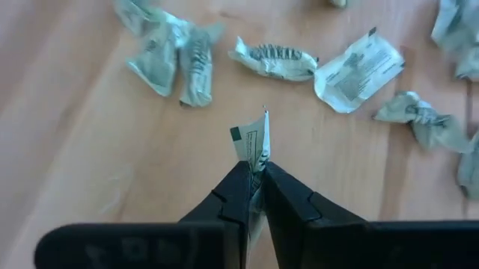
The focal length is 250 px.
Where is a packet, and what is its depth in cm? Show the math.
Location: (349, 78)
Edge pixels: (341, 54), (374, 93)
Size in the image = √((374 - 341)² + (93 - 54)²) = 51 px
Physical size ≈ 3.1 cm
Depth = focal length · physical size / size in the image = 250 · 3.1 / 51 = 15.2 cm
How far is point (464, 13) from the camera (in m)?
0.154
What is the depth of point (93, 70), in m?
0.150
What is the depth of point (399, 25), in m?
0.164
